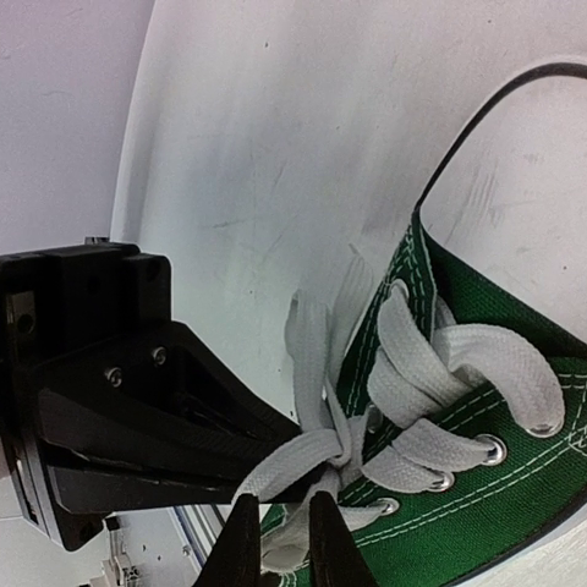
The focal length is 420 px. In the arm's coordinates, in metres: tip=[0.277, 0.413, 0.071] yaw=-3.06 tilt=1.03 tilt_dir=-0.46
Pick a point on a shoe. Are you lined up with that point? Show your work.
Shoe: at (546, 311)
Spot straight below the gripper: (458, 436)
Gap right in the picture ≈ 0.046 m
Gap up in the picture ≈ 0.048 m
Picture right, in the arm's axes = (cos(yaw), sin(yaw)) = (cos(-3.06), sin(-3.06)) = (-0.997, -0.082)
Picture up, in the arm's axes = (-sin(yaw), cos(yaw)) = (0.082, -0.997)
Move = gap right · picture right + gap up · picture up = 0.046 · (-0.997, -0.082) + 0.048 · (0.082, -0.997) = (-0.042, -0.052) m
Goal = tip + move = (0.277, 0.413) + (-0.042, -0.052) = (0.235, 0.361) m
Distance to move = √((-0.042)² + (-0.052)²) = 0.067 m
Lined up (within 0.02 m)? 0.067 ≥ 0.02, so no
